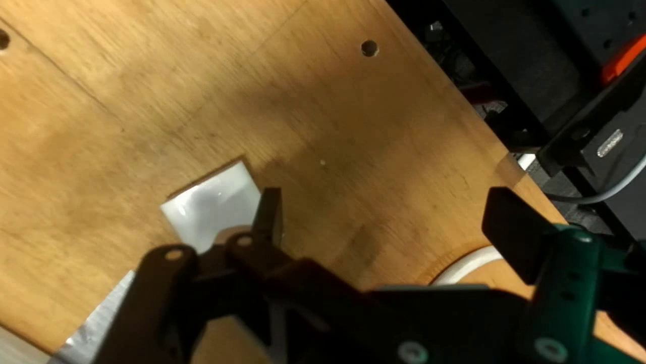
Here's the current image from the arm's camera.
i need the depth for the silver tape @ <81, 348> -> 18cm
